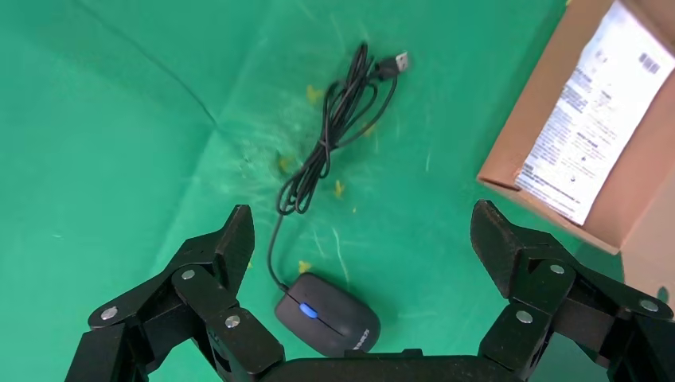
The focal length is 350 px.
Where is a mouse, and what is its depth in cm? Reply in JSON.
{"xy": [319, 310], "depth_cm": 28.0}
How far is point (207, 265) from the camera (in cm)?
10.7
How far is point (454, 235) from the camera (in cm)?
32.0
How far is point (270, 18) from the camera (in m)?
0.221
